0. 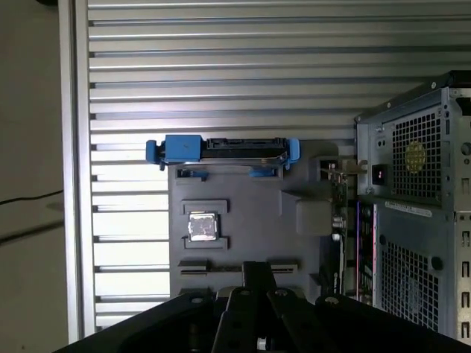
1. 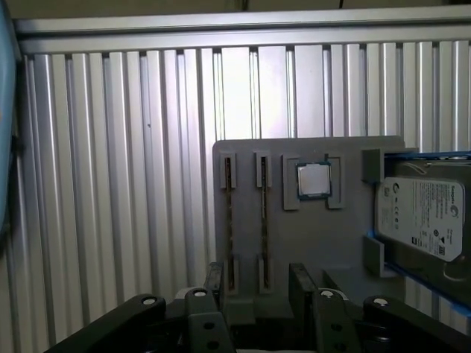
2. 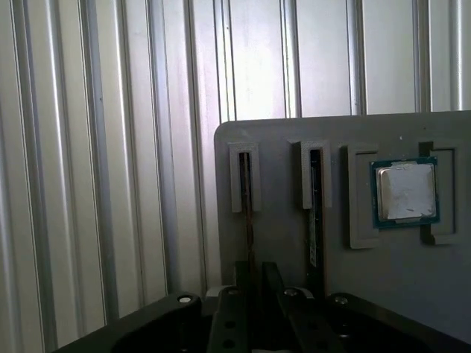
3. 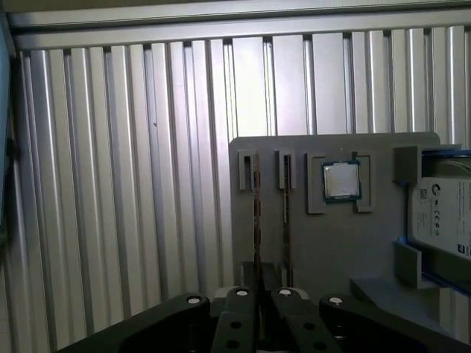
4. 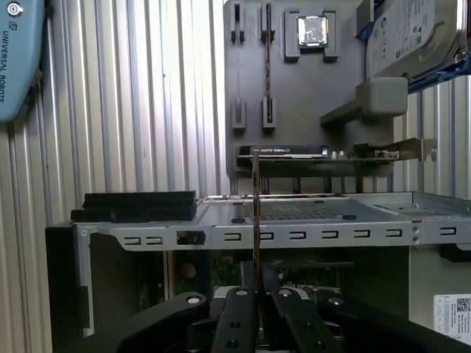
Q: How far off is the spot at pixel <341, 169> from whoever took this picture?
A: Roughly 36.5cm from the viewpoint.
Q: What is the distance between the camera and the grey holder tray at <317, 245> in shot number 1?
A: Maybe 31.9cm.
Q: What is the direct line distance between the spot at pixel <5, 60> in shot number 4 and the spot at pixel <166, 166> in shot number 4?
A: ~21.1cm
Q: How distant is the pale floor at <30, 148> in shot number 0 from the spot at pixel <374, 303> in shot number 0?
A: Close to 132.4cm.
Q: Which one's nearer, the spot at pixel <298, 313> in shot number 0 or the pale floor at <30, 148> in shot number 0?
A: That's the spot at pixel <298, 313> in shot number 0.
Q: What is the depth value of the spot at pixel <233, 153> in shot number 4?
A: It's 36.0cm away.
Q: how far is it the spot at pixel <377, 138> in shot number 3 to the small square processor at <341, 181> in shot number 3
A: Roughly 5.7cm in a straight line.
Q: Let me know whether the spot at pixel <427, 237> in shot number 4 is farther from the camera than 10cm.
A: yes
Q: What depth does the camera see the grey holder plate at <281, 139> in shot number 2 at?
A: That's 17.1cm.
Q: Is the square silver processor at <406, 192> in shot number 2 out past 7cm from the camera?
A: yes
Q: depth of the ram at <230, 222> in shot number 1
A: It's roughly 31.8cm from the lens.
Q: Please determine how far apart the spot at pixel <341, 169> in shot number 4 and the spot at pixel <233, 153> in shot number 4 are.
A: Around 13.6cm, point to point.
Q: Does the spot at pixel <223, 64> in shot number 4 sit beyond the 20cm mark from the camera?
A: yes
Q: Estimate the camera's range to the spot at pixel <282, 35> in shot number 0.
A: I'd estimate 37.9cm.
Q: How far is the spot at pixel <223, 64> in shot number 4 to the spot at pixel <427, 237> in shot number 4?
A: approx 28.1cm
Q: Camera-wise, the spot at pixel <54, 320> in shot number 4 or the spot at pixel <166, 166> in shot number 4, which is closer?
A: The spot at pixel <54, 320> in shot number 4 is in front.
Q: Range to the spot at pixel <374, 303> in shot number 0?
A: Approximately 32.3cm.
